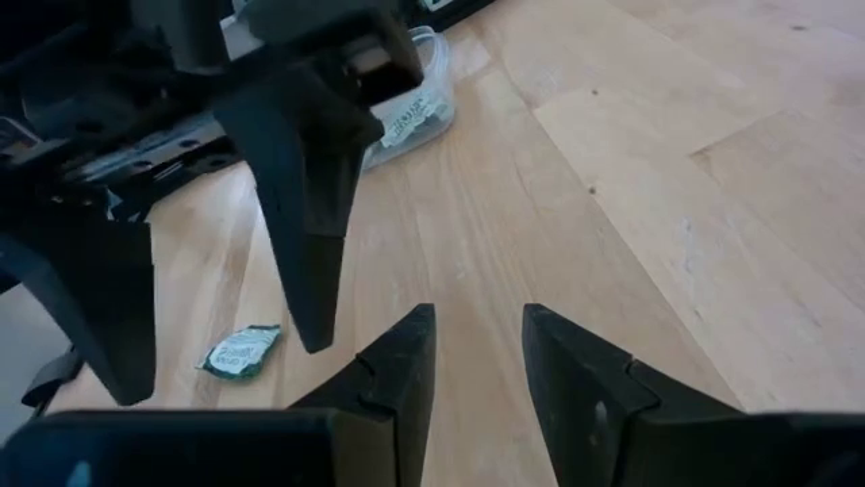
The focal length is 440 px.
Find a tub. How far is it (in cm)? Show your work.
Position in the image: (404, 115)
Edges: (389, 160), (447, 43)
Span in pixels = sqrt((447 - 389)^2 + (160 - 43)^2) = 131 px
Actual span: about 9.2 cm
Distance from the camera = focal length * actual span / span in pixels = 440 * 9.2 / 131 = 30.9 cm
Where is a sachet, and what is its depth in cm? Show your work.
Position in the image: (243, 353)
Edges: (224, 378), (254, 325)
Span in pixels = sqrt((254 - 224)^2 + (378 - 325)^2) = 61 px
Actual span: about 3.5 cm
Distance from the camera = focal length * actual span / span in pixels = 440 * 3.5 / 61 = 25.2 cm
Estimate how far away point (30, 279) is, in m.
0.15
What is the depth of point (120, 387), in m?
0.15
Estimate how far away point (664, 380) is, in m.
0.07
